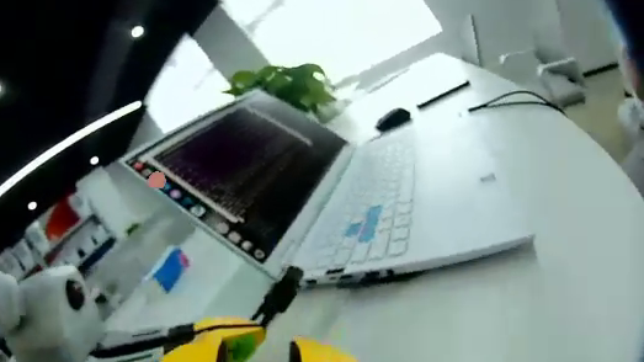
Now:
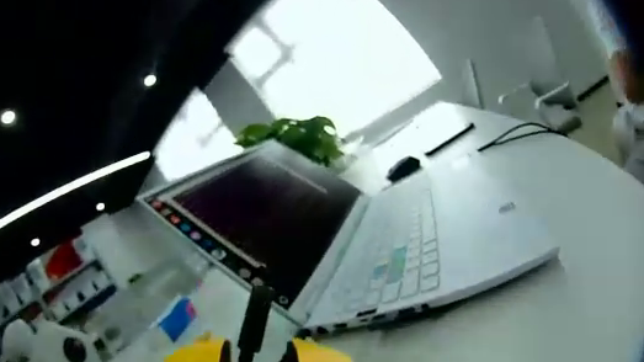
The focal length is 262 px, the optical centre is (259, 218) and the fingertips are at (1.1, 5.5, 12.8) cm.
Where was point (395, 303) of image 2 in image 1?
[363, 264]
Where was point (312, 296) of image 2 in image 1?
[287, 250]
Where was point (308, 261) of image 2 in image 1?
[286, 214]
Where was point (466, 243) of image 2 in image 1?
[441, 210]
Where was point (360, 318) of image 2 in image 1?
[329, 276]
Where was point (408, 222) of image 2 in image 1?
[387, 179]
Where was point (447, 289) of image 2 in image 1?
[413, 258]
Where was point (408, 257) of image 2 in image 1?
[381, 218]
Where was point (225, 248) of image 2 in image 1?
[204, 204]
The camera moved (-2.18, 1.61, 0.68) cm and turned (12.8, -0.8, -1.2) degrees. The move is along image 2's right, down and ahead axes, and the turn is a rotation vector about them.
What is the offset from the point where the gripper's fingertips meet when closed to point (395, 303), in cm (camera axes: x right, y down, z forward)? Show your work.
Match in image 1: (363, 264)
Lens distortion: too large to triangulate
Estimated depth: about 18.1 cm
Right of the camera: about 10.9 cm
Down from the camera: about 6.8 cm
Offset = (right, down, depth) - fingertips = (10.9, 6.8, 18.1) - (1.1, 5.5, 12.8) = (9.8, 1.3, 5.3) cm
Between the fingers? no
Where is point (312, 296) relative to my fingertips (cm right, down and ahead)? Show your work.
Match in image 1: (287, 250)
Lens distortion: too large to triangulate
Estimated depth: about 27.0 cm
Right of the camera: about 5.7 cm
Down from the camera: about 8.4 cm
Offset = (right, down, depth) - fingertips = (5.7, 8.4, 27.0) - (1.1, 5.5, 12.8) = (4.6, 2.9, 14.2) cm
Between the fingers? no
